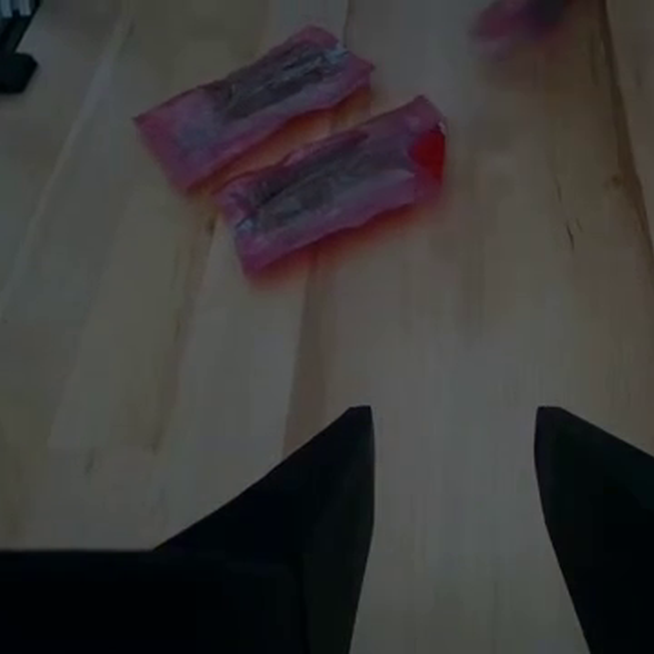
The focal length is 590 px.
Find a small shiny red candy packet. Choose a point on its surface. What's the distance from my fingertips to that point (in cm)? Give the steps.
Where the fingertips would meet: at (461, 432), depth ~ 10.9 cm
Small shiny red candy packet: at (208, 126), depth ~ 28.6 cm
Forward = object depth - fingertip depth = 28.6 - 10.9 = 17.7 cm
Right of the fingertips ~ -10.6 cm
Down from the fingertips ~ -11.8 cm
Total distance = sqrt(forward**2 + right**2 + down**2) = sqrt(17.7**2 + (-10.6)**2 + (-11.8)**2) = 23.8 cm
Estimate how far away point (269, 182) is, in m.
0.26
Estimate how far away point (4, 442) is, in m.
0.22
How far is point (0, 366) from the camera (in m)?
0.24
